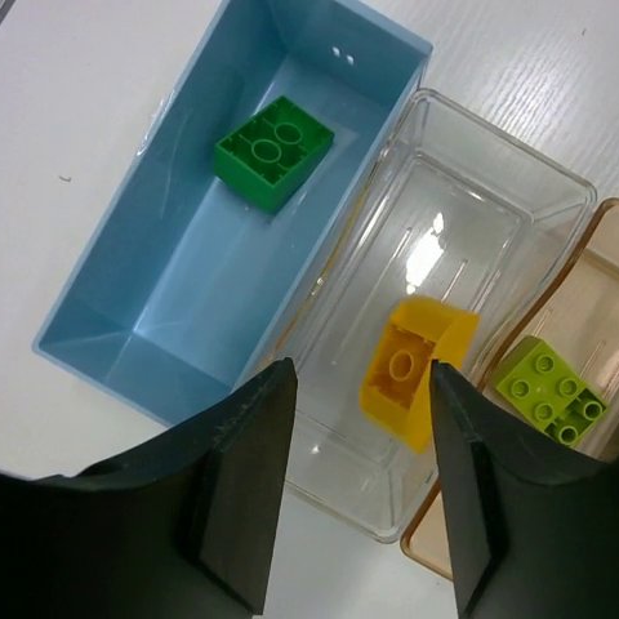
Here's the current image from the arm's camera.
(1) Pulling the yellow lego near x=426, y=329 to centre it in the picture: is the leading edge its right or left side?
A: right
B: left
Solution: B: left
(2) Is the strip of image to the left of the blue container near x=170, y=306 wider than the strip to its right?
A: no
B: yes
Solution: A: no
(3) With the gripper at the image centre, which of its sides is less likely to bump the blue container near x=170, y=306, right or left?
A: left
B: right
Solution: B: right
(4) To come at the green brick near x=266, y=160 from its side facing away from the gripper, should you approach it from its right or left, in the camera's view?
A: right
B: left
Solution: B: left
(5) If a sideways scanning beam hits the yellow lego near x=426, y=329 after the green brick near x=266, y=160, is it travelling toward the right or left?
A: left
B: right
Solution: B: right
